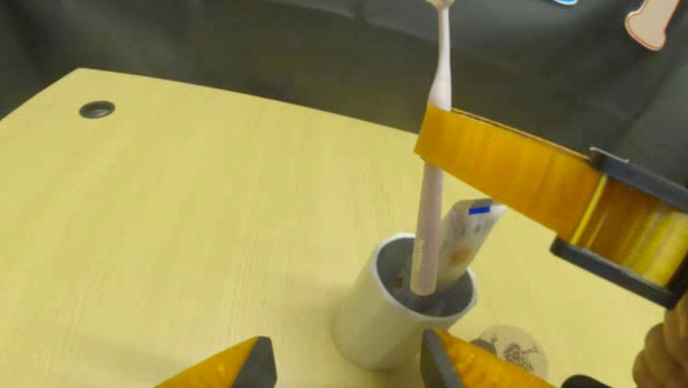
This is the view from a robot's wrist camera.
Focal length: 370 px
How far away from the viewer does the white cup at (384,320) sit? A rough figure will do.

It's about 9 inches away.

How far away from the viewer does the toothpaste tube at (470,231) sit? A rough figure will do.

It's about 8 inches away.

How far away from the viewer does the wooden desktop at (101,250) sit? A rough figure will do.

It's about 11 inches away.

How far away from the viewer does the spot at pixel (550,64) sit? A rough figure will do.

It's about 24 inches away.

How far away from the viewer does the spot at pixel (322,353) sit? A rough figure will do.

It's about 11 inches away.

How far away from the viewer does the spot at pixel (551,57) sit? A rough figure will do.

It's about 23 inches away.

